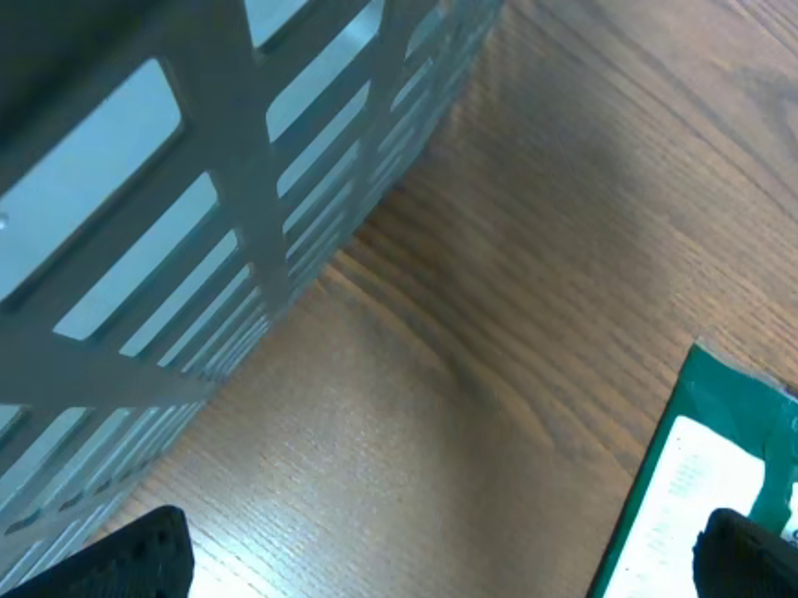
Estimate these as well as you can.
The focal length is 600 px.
From which side should air be blown at the green pack near (751, 455) to move it away from the photo's middle, right or left?

left

To keep the green pack near (751, 455) in view, which half of the photo should you cover, the right or left?

left

